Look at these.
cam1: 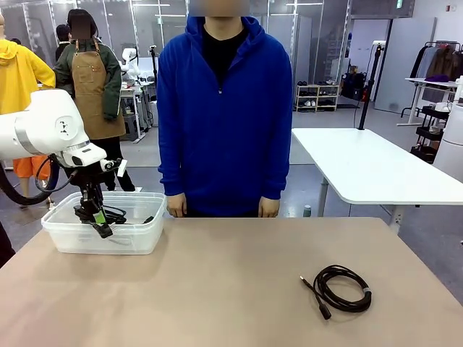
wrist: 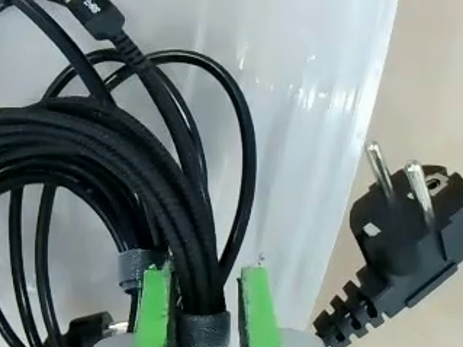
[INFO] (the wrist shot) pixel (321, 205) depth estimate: 15.5 cm
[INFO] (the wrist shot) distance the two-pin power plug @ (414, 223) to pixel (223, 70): 12.2 cm
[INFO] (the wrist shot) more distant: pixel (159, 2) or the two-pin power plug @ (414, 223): pixel (159, 2)
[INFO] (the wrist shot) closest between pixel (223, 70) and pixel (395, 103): pixel (223, 70)
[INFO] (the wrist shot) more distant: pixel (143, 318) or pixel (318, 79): pixel (318, 79)
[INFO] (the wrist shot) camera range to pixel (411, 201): 13.9 cm
